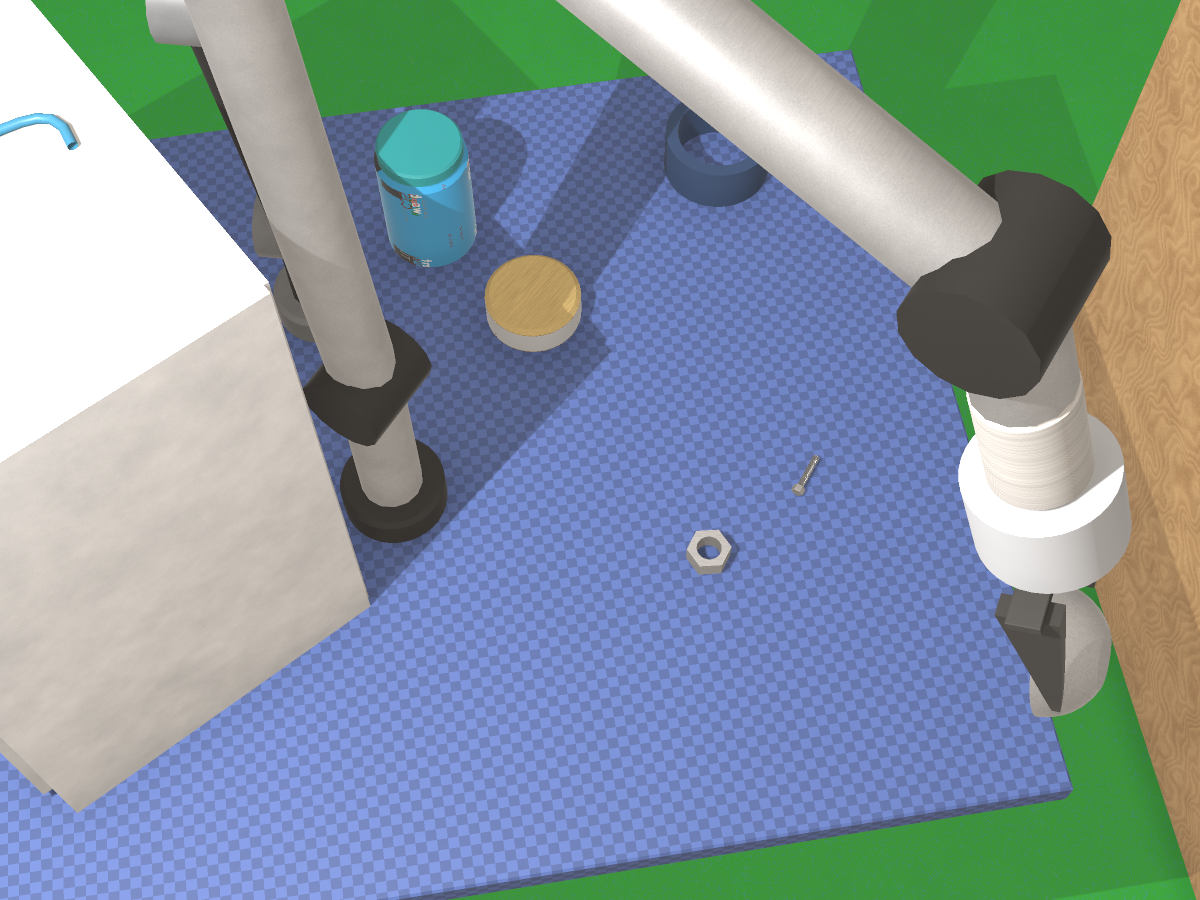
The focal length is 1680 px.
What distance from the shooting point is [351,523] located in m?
1.41

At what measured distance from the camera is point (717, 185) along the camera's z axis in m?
1.53

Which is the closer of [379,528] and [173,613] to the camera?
[173,613]

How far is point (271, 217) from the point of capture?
104.9 cm

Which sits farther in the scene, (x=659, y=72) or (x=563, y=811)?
(x=563, y=811)

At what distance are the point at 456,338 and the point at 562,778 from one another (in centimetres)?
41.4

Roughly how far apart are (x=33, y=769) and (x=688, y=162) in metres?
0.76

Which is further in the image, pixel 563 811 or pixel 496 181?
pixel 496 181

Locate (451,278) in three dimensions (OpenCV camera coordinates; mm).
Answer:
(-135, -156, 1525)

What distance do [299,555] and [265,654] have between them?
126mm

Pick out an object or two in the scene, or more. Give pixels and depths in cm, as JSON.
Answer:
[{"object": "can", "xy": [533, 303], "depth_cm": 147.1}, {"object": "nut", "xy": [711, 540], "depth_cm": 139.1}]

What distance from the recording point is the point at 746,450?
56.77 inches

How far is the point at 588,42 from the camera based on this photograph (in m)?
2.59

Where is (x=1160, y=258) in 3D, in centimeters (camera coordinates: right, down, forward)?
(60.8, -20.8, 182.0)

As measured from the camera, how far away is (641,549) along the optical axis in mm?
1399

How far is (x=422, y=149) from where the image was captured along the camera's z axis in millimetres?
1424

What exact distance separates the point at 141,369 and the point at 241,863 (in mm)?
495

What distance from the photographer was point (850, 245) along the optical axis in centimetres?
154.1
